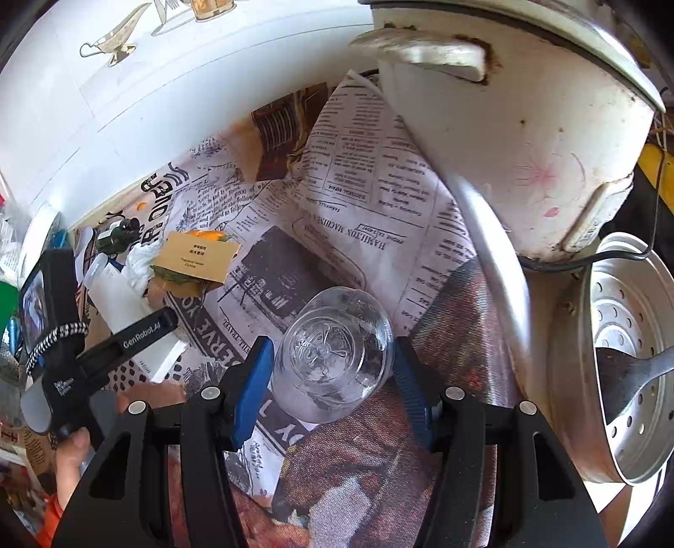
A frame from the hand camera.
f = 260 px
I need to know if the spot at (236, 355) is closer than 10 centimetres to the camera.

No.

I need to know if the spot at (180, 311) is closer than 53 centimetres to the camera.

Yes.

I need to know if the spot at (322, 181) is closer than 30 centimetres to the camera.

Yes.

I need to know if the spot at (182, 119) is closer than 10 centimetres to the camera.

No.

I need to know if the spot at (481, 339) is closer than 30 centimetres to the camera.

Yes.

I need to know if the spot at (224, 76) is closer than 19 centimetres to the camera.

No.

